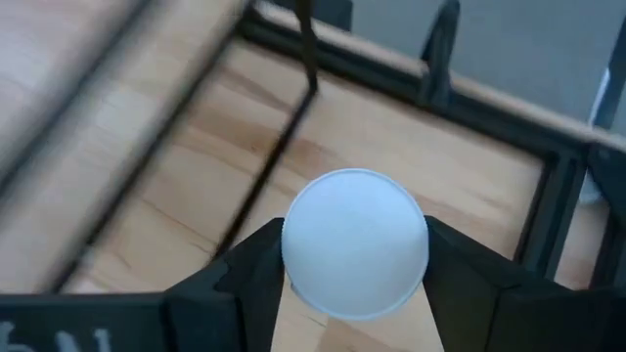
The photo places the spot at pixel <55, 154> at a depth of 29 centimetres.
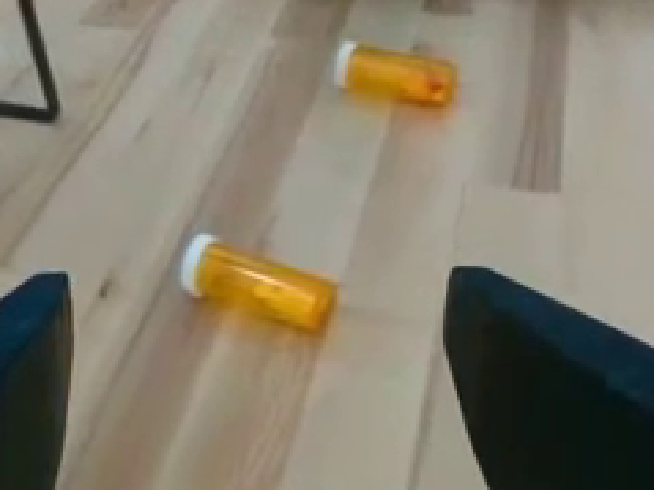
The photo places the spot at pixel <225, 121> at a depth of 49 centimetres.
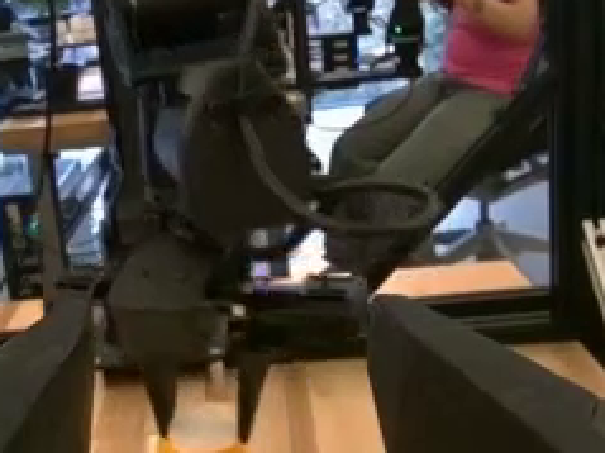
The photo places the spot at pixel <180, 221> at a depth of 43 centimetres.
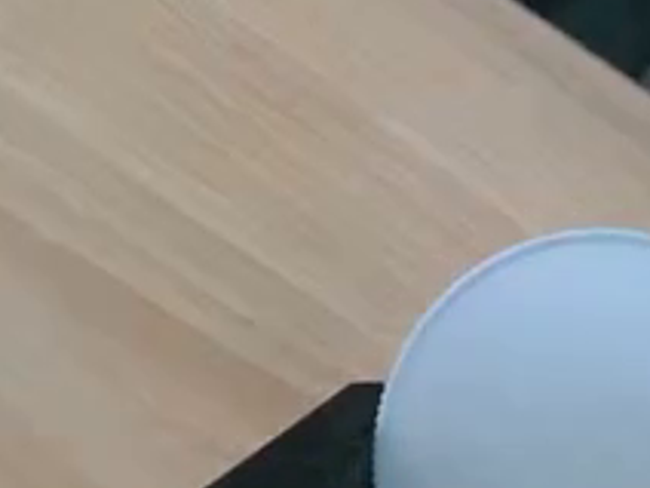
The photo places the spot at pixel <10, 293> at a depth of 21 centimetres.
